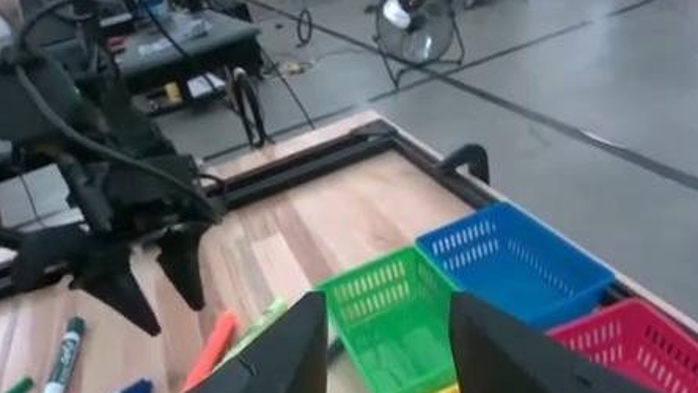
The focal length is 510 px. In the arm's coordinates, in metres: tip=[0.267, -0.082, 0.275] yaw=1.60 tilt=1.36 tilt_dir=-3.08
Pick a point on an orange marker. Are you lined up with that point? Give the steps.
Orange marker: pixel (209, 348)
Spot straight below the gripper: below the picture
Gap right in the picture ~ -0.191 m
Gap up in the picture ~ 0.282 m
Picture right, in the arm's axes = (cos(yaw), sin(yaw)) = (cos(1.60), sin(1.60)) = (-0.029, 1.000)
Picture up, in the arm's axes = (-sin(yaw), cos(yaw)) = (-1.000, -0.029)
Move = gap right * picture right + gap up * picture up = -0.191 * (-0.029, 1.000) + 0.282 * (-1.000, -0.029) = (-0.276, -0.199) m
Goal = tip + move = (0.267, -0.082) + (-0.276, -0.199) = (-0.009, -0.281) m
Length of the move = sqrt((-0.276)**2 + (-0.199)**2) = 0.340 m
Lined up (within 0.02 m)? 0.340 >= 0.02, so no
